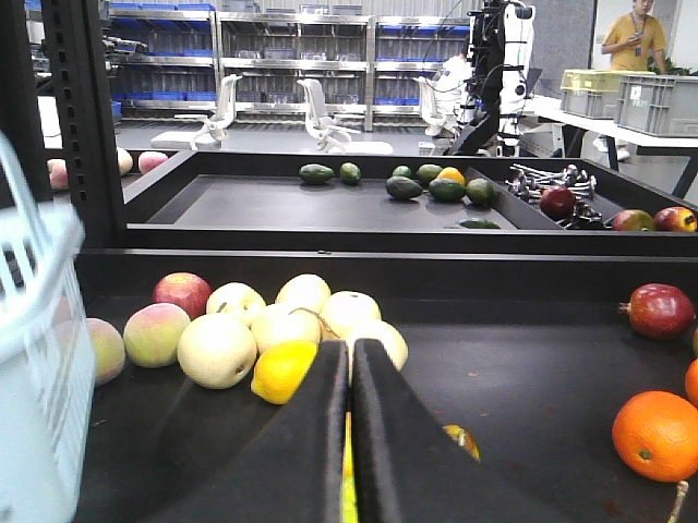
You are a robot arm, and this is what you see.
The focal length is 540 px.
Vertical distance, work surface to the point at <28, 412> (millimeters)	161
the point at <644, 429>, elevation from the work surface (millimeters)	58
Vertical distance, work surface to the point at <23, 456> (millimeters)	134
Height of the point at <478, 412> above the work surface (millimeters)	0
